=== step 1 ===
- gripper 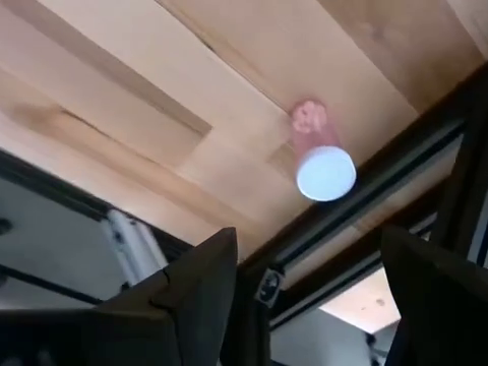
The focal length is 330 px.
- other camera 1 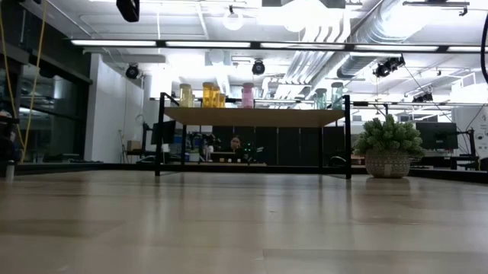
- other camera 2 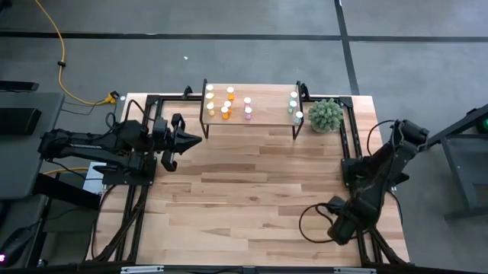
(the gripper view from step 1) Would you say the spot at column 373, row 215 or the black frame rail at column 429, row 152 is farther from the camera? spot at column 373, row 215
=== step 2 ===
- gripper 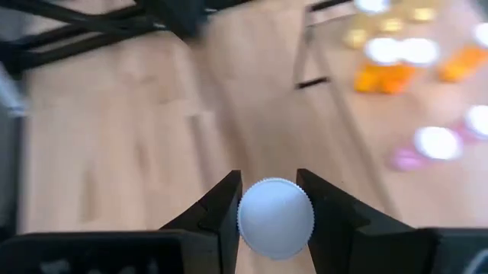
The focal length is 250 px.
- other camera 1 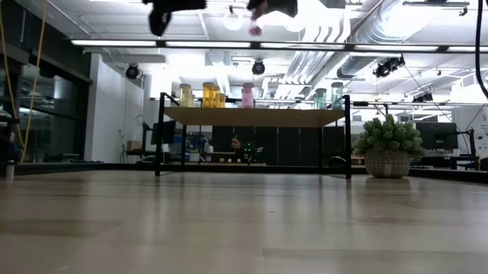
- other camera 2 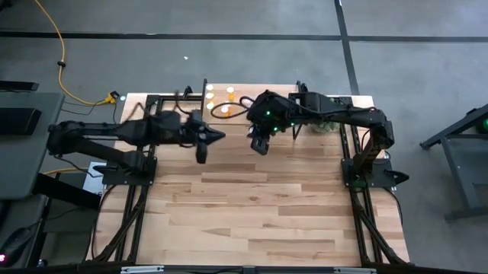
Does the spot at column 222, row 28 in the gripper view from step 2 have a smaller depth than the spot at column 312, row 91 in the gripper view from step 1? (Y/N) N
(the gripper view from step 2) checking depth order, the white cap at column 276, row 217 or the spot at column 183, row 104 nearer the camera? white cap at column 276, row 217
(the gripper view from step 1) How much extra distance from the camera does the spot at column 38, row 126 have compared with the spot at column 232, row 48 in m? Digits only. 0.034
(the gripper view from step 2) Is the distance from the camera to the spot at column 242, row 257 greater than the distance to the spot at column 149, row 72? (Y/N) N
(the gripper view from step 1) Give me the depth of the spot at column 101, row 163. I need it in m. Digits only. 0.219
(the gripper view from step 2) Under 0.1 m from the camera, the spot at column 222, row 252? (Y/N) Y
